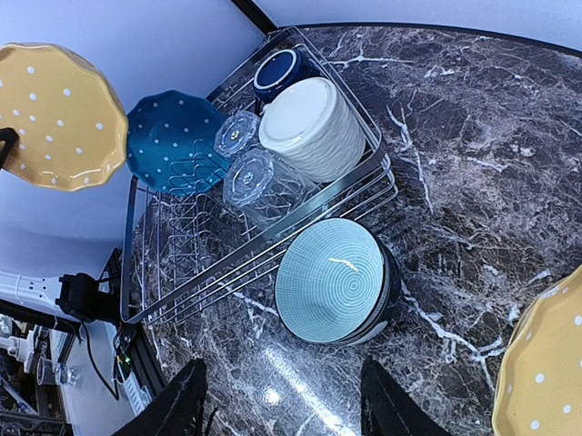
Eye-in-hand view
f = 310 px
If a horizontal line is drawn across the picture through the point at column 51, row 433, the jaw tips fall above it.
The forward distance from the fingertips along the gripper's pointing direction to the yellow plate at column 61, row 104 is 19.9 cm.
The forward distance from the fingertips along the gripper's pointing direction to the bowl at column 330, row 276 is 17.3 cm.
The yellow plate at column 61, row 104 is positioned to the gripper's left.
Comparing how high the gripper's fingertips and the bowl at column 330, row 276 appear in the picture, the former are lower.
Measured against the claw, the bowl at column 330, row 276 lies right.
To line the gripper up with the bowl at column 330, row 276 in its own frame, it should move 4.4 cm to the right and 8.5 cm down.
